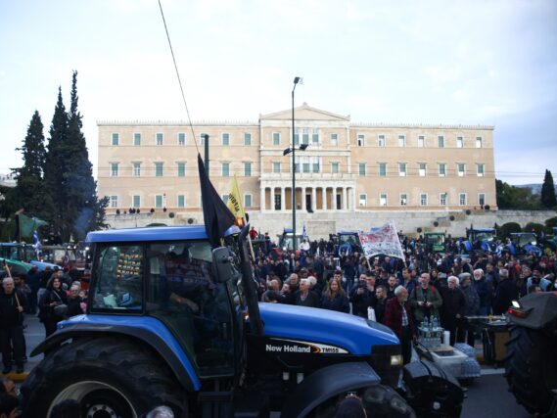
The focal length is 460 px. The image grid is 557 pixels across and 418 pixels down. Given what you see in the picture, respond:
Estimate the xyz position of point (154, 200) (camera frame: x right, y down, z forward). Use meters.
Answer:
(-16.74, -1.19, 62.68)

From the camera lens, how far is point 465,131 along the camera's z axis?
6823cm

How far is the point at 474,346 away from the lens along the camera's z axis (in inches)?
363

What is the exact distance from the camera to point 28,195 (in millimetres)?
36917

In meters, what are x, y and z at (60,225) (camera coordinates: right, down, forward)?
(-15.69, 1.20, 33.49)

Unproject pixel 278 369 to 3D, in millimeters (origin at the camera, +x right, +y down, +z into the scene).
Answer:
(0, 1400, 4055)

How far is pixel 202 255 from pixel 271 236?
158 feet

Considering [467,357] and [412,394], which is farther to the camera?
[467,357]

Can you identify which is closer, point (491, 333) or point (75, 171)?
point (491, 333)

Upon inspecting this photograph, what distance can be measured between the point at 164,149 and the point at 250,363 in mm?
61910

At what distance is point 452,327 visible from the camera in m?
8.26

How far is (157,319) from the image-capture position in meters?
3.91

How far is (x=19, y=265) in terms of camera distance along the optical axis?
16956 millimetres

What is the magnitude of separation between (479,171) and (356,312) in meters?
65.5

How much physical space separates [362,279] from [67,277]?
779 cm

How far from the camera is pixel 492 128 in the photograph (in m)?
68.6

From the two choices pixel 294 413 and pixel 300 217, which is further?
pixel 300 217

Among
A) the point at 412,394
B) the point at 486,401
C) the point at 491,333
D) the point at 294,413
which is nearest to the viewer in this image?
the point at 294,413

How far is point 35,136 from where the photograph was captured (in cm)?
4045

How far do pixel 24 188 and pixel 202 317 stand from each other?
125 feet

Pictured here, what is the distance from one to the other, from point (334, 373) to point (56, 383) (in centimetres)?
220

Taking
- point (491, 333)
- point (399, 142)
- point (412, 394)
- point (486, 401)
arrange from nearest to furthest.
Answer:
point (412, 394) → point (486, 401) → point (491, 333) → point (399, 142)

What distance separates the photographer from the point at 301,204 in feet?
203
